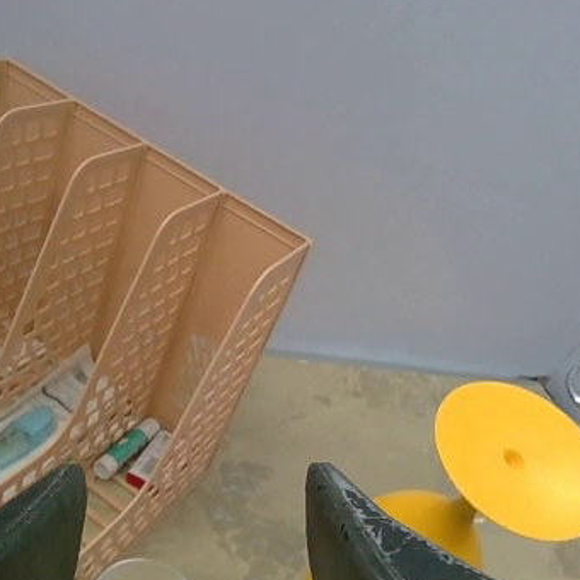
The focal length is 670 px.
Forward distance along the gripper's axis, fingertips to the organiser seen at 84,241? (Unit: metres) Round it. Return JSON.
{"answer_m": 0.36}
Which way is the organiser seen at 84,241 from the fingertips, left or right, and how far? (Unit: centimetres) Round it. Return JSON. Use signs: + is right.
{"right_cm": -11}
